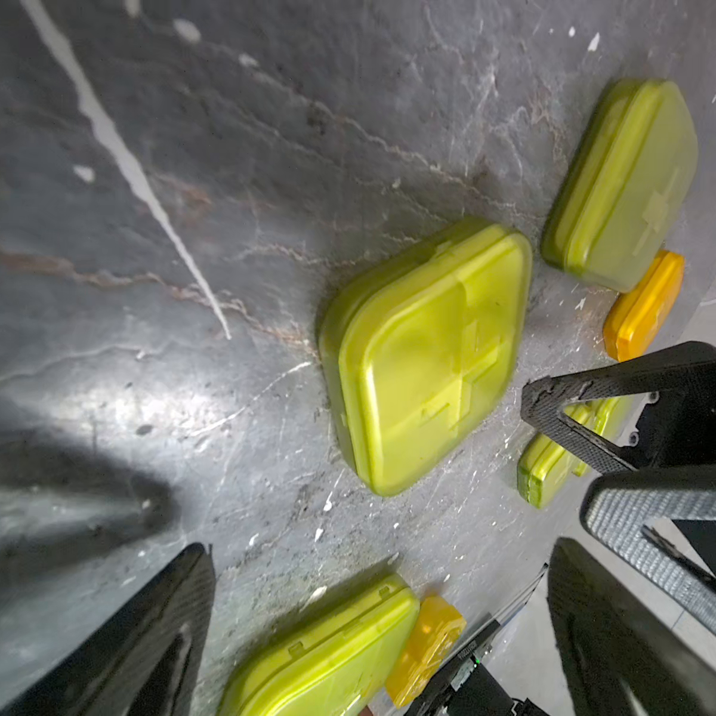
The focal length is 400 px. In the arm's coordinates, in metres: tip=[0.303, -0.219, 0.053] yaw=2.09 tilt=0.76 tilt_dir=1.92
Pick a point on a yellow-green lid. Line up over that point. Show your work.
Yellow-green lid: pixel (634, 167)
Where the gripper would land: (292, 469)
Error right in the picture ≈ 0.135 m
Error up in the picture ≈ 0.063 m
Picture right, in the arm's axes = (cos(yaw), sin(yaw)) = (cos(2.09), sin(2.09)) = (-0.496, 0.868)
Picture up, in the arm's axes = (-sin(yaw), cos(yaw)) = (-0.868, -0.496)
Move = error right * picture right + error up * picture up = 0.135 * (-0.496, 0.868) + 0.063 * (-0.868, -0.496) = (-0.122, 0.086) m
Goal = tip + move = (0.303, -0.219) + (-0.122, 0.086) = (0.181, -0.133) m
Length of the move = sqrt((-0.122)^2 + 0.086^2) = 0.149 m
Already lined up (within 0.02 m)? 0.149 >= 0.02, so no
